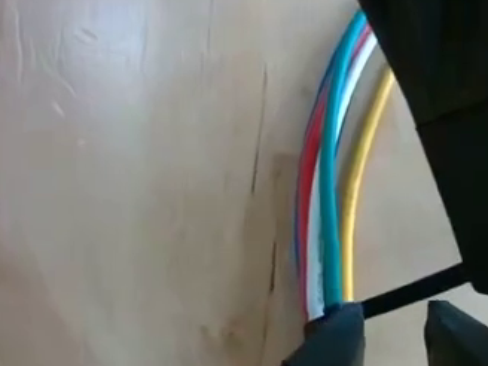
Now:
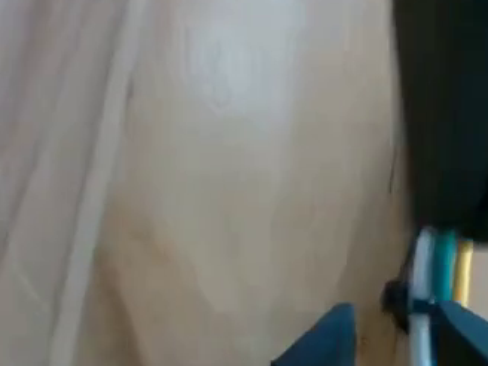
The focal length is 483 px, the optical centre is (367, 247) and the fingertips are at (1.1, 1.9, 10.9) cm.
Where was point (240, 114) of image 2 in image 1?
[91, 113]
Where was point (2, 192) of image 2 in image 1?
out of view
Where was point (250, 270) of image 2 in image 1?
[110, 279]
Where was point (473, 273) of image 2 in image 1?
[355, 266]
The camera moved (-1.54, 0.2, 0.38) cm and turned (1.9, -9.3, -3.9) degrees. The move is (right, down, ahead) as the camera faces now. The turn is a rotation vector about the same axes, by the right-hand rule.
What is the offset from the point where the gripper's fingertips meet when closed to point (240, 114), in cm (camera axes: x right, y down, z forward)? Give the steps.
In image 1: (91, 113)
Lens distortion: small
With the camera's turn undone = (91, 113) rotated by (-1.9, 9.3, 3.9) degrees = (197, 125)
Disparity in x = 197 - 240 = -43 px
Pixels from centre = 197 - 367 = -170 px
Depth = (focal length · move right - pixels from centre · move ahead) / disparity = (483 · (-1.54) - (-170) · 0.38) / (-43) = (-743.82 - (-64.6)) / (-43) = -679.22 / (-43) = 15.8 cm
Right of the camera = (x - centre x) · depth / focal length = (240 - 367) · 15.8 / 483 = -4.2 cm
Down from the camera = (y - centre y) · depth / focal length = (114 - 247) · 15.8 / 483 = -4.4 cm
Offset = (right, down, depth) - fingertips = (-4.2, -4.4, 15.8) - (1.1, 1.9, 10.9) = (-5.3, -6.3, 4.9) cm
If I closed now, would that point be between the fingertips? no
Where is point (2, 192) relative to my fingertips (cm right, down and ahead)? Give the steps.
In image 1: out of view, so can't triangulate
Depth by eye ≈ 13.1 cm
Right of the camera ≈ -10.1 cm
Down from the camera ≈ -1.5 cm
Offset = (right, down, depth) - fingertips = (-10.1, -1.5, 13.1) - (1.1, 1.9, 10.9) = (-11.2, -3.4, 2.2) cm
If I closed now, would that point be between the fingertips? no
